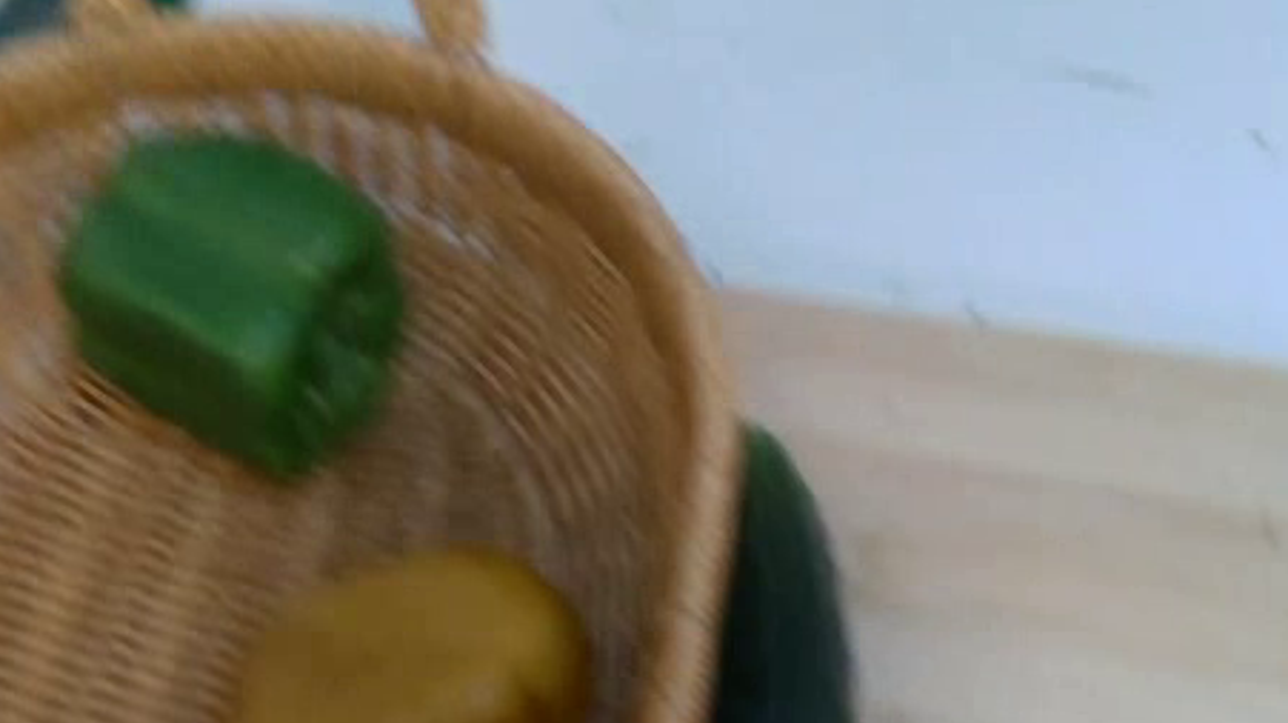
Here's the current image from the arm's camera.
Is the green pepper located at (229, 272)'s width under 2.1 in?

nope

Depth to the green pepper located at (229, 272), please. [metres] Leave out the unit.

0.415

